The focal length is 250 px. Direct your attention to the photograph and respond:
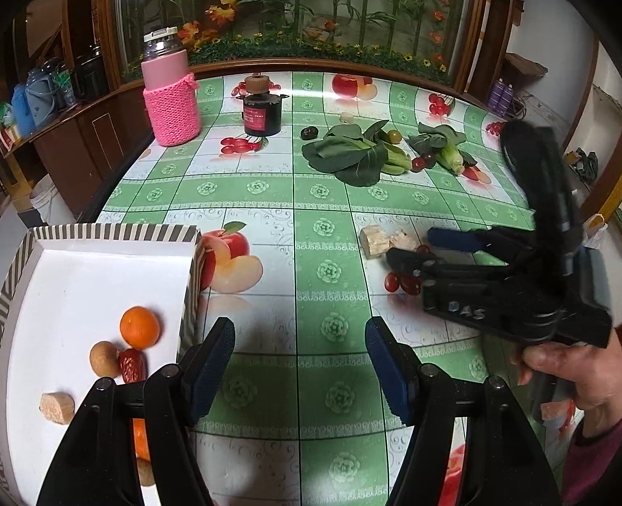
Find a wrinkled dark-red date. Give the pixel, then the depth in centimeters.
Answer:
(132, 366), 12.1 centimeters

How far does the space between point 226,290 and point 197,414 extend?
129 millimetres

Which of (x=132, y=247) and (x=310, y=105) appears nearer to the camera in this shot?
(x=132, y=247)

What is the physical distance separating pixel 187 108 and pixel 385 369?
379mm

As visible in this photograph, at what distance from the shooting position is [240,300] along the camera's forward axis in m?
0.18

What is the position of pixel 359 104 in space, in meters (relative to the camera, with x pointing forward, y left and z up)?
(0.418, -0.099, 0.292)

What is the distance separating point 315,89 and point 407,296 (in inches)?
16.38

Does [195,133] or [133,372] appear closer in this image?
[133,372]

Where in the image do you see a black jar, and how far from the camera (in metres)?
(262, 112), 0.302 metres

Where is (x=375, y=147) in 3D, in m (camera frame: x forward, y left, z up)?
(0.268, -0.077, 0.125)

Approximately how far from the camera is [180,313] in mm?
165

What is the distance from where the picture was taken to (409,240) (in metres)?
0.20

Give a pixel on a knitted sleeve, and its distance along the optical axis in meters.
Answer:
(171, 98), 0.248 meters

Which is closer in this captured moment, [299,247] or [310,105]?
[299,247]

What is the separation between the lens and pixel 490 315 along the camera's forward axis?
9.9 centimetres

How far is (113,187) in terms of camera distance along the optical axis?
0.24 metres

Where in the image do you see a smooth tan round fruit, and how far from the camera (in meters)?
[105, 358], 0.111 meters

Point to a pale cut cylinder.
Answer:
(57, 408)

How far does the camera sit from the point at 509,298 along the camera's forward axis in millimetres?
91

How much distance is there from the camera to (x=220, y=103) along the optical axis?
397mm

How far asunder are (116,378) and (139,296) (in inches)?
2.78

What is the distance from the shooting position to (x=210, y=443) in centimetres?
11.5
